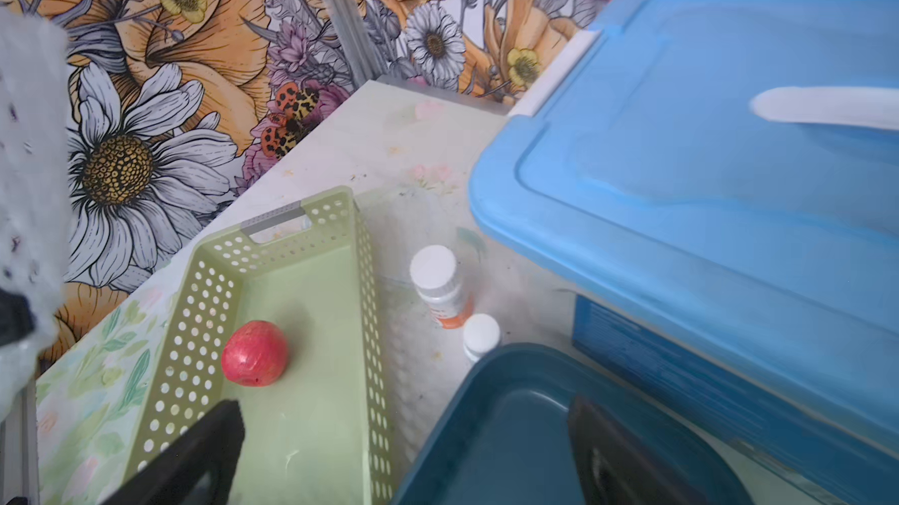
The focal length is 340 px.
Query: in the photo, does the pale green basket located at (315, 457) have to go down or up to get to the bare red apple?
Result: up
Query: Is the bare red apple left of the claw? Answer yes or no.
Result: yes
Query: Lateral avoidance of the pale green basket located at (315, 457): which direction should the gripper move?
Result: right
